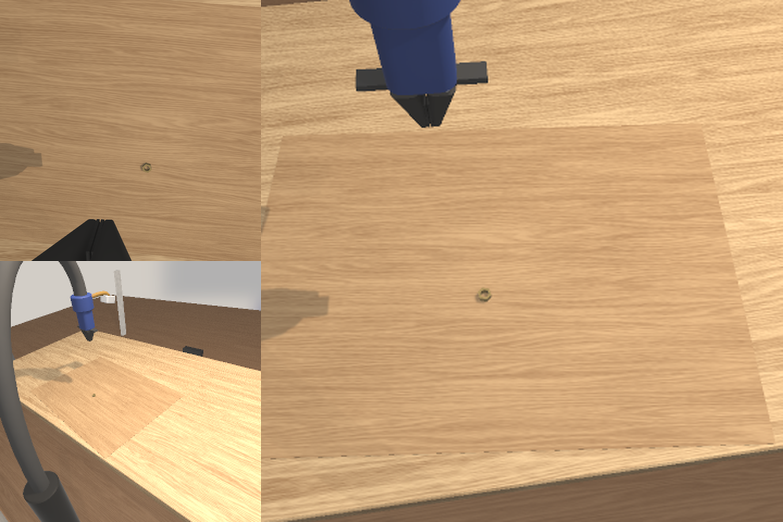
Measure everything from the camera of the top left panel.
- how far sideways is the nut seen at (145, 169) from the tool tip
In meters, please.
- 0.026 m to the right
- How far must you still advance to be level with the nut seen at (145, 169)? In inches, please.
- 8.3 in
